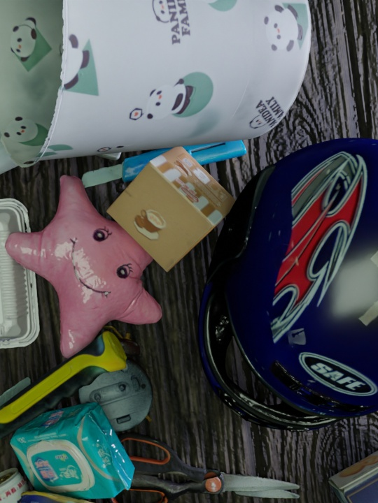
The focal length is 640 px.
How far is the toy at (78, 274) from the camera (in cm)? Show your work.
Endpoints: (62, 175), (142, 324)
Physical size ≈ 18.8 cm
Size in the image = sqrt((142 - 62)^2 + (324 - 175)^2) = 169 px
Distance from the camera = focal length * physical size / size in the image = 640 * 18.8 / 169 = 71.2 cm
